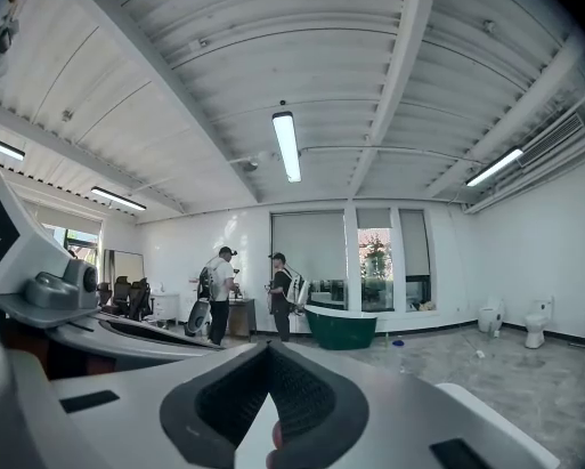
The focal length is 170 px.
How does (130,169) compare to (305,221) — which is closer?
(130,169)

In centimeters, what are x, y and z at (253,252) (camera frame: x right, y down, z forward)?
(-79.2, 36.8, 343.8)

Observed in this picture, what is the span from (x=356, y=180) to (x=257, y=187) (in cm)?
179.4

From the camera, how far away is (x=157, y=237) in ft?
12.055

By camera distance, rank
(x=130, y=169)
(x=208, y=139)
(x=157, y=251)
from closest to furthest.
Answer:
(x=208, y=139)
(x=130, y=169)
(x=157, y=251)

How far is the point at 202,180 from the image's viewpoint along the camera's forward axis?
2.771 meters

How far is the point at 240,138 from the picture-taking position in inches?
79.22

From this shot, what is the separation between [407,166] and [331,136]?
4.857 ft

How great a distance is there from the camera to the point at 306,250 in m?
3.509

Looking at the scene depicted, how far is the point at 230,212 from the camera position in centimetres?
367.2

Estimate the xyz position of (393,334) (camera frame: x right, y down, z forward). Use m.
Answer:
(2.045, 1.869, 2.800)

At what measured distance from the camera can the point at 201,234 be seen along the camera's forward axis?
3.604 m

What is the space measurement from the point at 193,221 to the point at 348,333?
3.969 meters

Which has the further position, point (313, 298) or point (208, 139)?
point (313, 298)

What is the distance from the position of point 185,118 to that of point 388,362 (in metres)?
3.691

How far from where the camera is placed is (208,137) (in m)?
1.657

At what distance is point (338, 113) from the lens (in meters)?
1.741

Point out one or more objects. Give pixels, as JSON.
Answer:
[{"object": "small reddish-brown blob", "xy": [277, 431]}]
